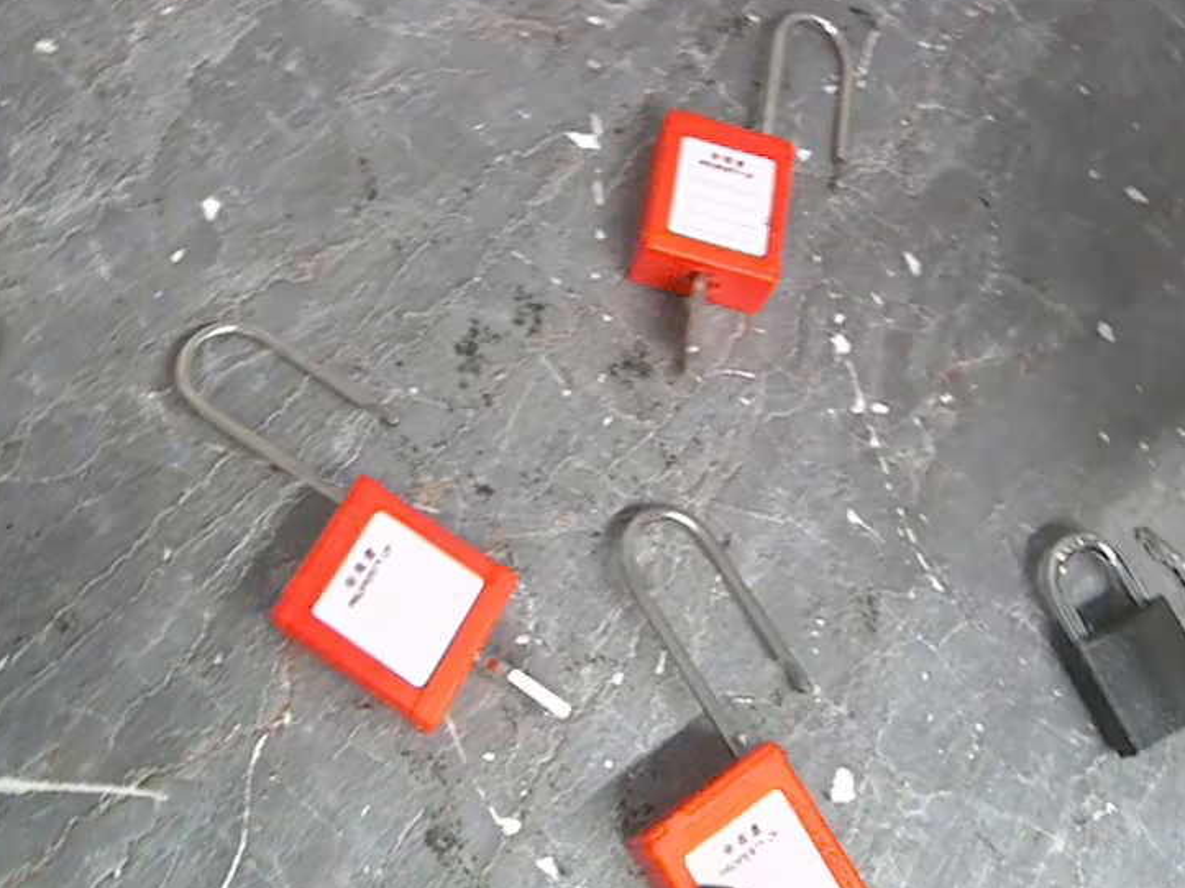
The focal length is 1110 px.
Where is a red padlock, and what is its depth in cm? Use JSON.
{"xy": [719, 194], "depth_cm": 31.0}
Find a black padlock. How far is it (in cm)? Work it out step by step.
Location: (1146, 678)
Opposite edges: (1065, 666), (1168, 605)
Apparent size = sqrt((1168 - 1065)^2 + (666 - 605)^2) = 120 px
Actual size: about 3.3 cm
Distance from the camera = focal length * actual size / apparent size = 1110 * 3.3 / 120 = 30.5 cm
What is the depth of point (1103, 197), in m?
0.353
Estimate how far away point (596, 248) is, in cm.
32.2
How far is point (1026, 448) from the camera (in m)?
0.316
